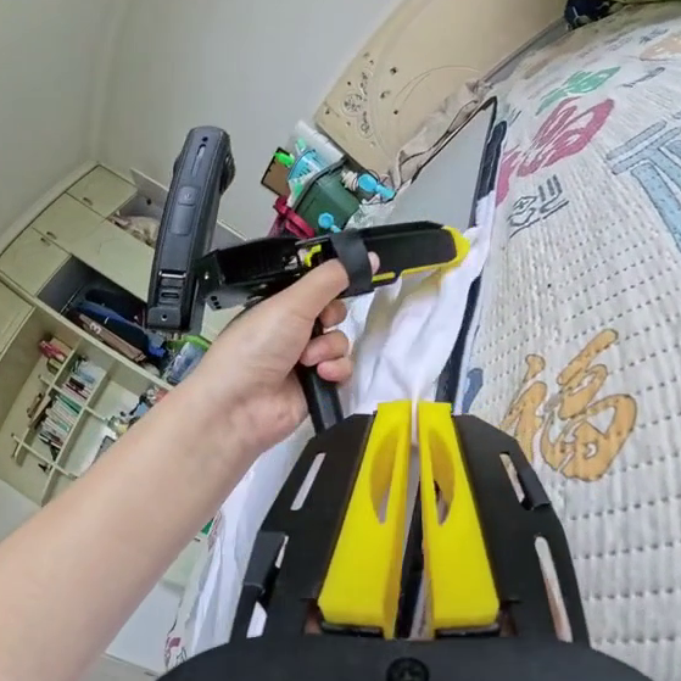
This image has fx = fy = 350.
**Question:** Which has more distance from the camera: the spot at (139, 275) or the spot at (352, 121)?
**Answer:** spot at (139, 275)

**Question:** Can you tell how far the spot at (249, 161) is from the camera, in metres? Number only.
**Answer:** 4.20

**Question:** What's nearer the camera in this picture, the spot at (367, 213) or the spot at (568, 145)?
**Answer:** spot at (568, 145)

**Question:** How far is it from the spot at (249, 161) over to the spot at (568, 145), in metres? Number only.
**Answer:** 4.46

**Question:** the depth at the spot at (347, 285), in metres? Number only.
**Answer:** 0.37

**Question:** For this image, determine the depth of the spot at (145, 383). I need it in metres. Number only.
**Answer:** 4.46

